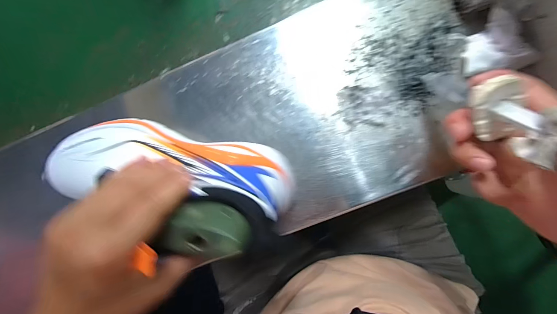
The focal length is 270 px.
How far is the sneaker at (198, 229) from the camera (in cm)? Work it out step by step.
Edge pixels: (48, 155), (289, 207)
Real span parallel to the image plane ≈ 22.3 cm
Apparent span = √((289 - 48)² + (207 - 155)²) = 247 px
Depth = focal length × real span / apparent span = 270 × 22.3 / 247 = 24.4 cm
